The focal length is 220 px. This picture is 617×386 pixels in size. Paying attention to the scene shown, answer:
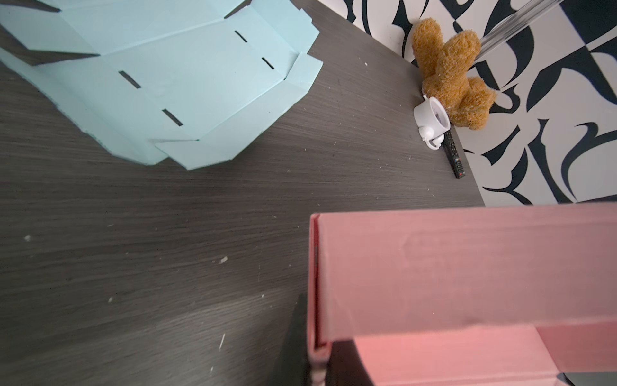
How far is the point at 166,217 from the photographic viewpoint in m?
0.17

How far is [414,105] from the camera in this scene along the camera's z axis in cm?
56.4

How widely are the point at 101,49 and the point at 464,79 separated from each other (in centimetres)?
66.7

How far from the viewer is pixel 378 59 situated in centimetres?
52.6

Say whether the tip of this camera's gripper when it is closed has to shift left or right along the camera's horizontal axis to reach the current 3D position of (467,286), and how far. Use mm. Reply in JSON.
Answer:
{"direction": "right", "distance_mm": 43}

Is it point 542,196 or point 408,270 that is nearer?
point 408,270

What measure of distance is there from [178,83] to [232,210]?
129 millimetres

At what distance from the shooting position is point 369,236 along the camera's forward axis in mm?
72

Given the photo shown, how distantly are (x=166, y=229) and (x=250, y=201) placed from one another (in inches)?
2.89

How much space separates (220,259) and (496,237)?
188 mm

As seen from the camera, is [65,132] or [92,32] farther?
[92,32]

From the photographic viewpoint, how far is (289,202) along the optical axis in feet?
0.80

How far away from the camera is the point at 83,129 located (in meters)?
0.15

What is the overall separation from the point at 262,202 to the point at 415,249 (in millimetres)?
180

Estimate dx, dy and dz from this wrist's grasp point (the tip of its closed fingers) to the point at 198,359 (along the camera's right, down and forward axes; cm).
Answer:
(-8.5, 6.8, 6.2)

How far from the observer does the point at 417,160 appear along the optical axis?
470mm

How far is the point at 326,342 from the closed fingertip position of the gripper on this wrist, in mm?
41

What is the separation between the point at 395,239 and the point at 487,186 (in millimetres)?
776

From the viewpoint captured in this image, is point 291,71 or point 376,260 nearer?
point 376,260

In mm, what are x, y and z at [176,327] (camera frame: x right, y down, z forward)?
(-100, 96, 156)

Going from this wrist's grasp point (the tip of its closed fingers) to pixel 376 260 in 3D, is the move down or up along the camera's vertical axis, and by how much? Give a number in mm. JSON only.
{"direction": "up", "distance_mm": 29}

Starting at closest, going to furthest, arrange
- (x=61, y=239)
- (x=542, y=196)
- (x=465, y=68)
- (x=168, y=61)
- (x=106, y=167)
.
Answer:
1. (x=61, y=239)
2. (x=106, y=167)
3. (x=168, y=61)
4. (x=465, y=68)
5. (x=542, y=196)

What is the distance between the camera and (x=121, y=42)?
7.57 inches

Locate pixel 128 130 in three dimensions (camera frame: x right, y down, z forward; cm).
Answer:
(-14.7, -4.1, 17.1)

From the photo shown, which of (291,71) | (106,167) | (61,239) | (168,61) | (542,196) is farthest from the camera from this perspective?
(542,196)

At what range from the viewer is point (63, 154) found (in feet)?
0.49

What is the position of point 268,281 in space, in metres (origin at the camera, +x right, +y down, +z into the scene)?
(-0.043, 0.085, 0.204)
